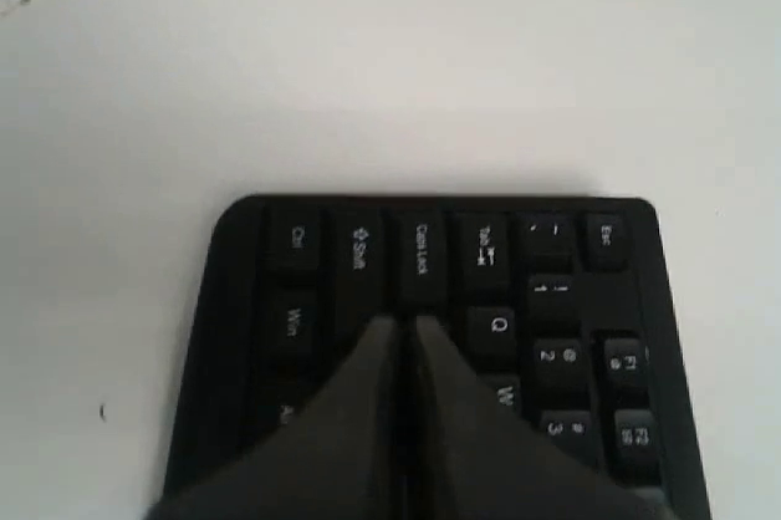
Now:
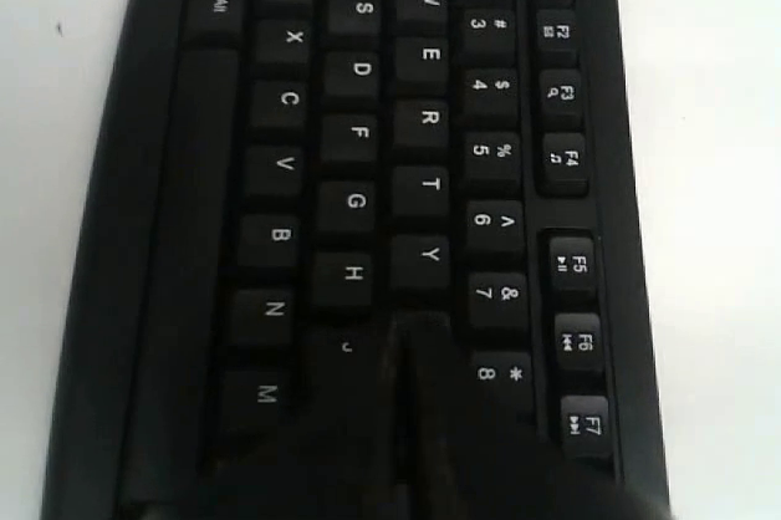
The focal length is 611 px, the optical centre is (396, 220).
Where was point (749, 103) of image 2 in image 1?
out of view
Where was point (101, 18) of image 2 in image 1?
[152, 393]
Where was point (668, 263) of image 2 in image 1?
out of view
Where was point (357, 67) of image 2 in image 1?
hidden
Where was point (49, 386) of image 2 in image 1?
out of view
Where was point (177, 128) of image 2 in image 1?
out of view
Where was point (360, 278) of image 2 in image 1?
out of view
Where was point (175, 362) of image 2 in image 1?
out of view
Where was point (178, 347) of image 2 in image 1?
out of view
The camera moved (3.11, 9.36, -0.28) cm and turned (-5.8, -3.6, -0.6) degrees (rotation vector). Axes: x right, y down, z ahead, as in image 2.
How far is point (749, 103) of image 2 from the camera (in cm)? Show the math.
Match in image 1: out of view, so can't triangulate
Estimated depth ≈ 19.4 cm
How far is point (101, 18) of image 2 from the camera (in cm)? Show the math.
Match in image 1: (152, 393)
Lens distortion: small
Corrected for the turn = (152, 393) rotated by (5.8, 3.6, 0.6) degrees = (199, 323)
Shift in y = 323 - 18 = 305 px
Pixels from centre = 323 - 220 = 103 px
Depth = (focal length · move down - pixels from centre · move ahead) / shift = (611 · 9.36 - 103 · (-0.28)) / 305 = (5718.96 - (-28.84)) / 305 = 5747.8 / 305 = 18.8 cm
